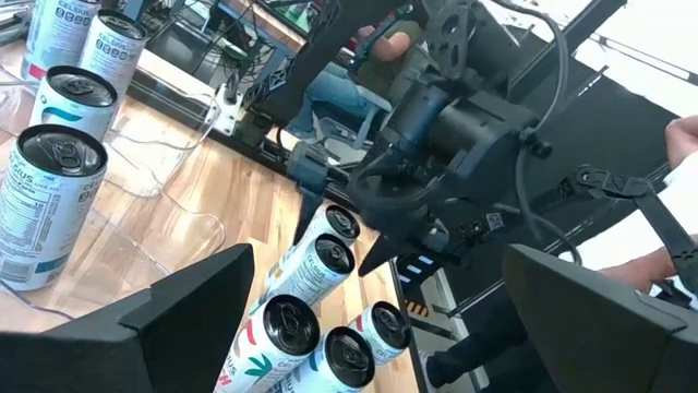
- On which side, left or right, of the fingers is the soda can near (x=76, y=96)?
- left
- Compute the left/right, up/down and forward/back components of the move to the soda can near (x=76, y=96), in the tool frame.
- left 251 mm / up 35 mm / forward 221 mm
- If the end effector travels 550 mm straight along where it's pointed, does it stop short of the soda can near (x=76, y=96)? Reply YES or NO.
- NO
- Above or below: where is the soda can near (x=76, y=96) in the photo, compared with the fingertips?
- above
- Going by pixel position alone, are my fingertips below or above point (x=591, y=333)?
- above
